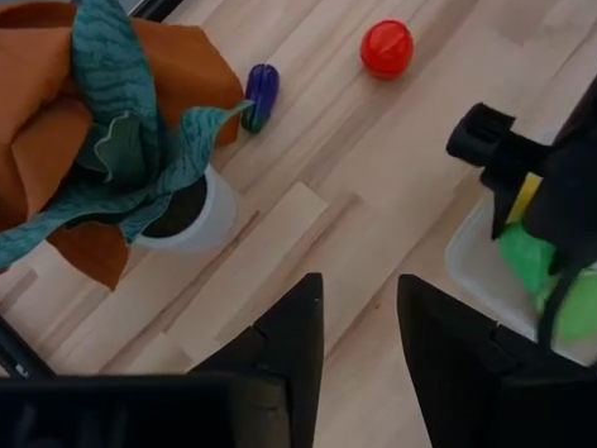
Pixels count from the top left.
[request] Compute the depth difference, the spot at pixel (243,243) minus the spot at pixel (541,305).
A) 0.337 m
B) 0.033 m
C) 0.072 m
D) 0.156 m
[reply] C) 0.072 m
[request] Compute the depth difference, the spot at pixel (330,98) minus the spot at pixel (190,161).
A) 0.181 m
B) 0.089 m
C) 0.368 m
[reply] A) 0.181 m
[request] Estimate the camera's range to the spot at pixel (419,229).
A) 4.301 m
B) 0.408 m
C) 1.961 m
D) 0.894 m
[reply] B) 0.408 m
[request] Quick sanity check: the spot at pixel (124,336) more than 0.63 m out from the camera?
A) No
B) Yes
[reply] A) No
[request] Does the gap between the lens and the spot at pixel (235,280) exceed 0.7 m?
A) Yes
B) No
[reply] B) No
